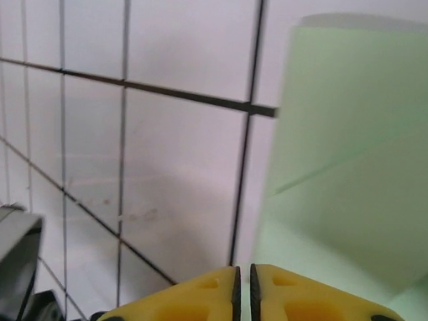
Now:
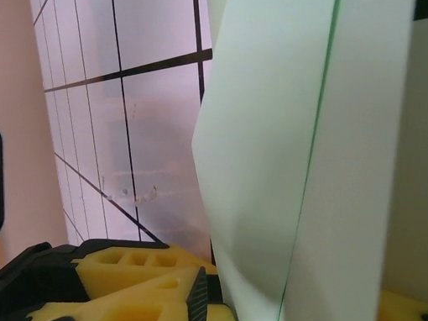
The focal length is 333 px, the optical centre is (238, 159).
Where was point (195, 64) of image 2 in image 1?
[242, 114]
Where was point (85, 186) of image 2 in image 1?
[36, 178]
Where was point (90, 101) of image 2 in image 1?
[65, 93]
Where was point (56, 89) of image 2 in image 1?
[6, 61]
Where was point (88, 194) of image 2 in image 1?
[41, 187]
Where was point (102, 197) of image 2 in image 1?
[66, 196]
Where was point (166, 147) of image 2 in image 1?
[180, 177]
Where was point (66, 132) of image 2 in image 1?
[15, 112]
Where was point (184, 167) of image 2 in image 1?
[203, 203]
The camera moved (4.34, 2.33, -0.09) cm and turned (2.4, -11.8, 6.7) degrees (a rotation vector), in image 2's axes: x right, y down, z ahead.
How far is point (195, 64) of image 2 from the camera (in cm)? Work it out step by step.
Same point in image 1: (242, 114)
Lens distortion: small
Corrected for the turn = (242, 114) rotated by (-2.4, 11.8, -6.7) degrees = (307, 123)
Shift in x = 307 - 195 = 112 px
Pixels from centre = 307 - 238 = 69 px
Depth = (focal length · move right - pixels from centre · move ahead) / shift = (333 · 4.34 - 69 · (-0.09)) / 112 = (1445.22 - (-6.21)) / 112 = 1451.43 / 112 = 13.0 cm
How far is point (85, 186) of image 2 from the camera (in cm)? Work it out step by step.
Same point in image 1: (36, 178)
Lens distortion: small
Corrected for the turn = (36, 178) rotated by (-2.4, 11.8, -6.7) degrees = (124, 207)
Shift in x = 124 - 85 = 39 px
Pixels from centre = 124 - 238 = -114 px
Depth = (focal length · move right - pixels from centre · move ahead) / shift = (333 · 4.34 - (-114) · (-0.09)) / 39 = (1445.22 - 10.26) / 39 = 1434.96 / 39 = 36.8 cm
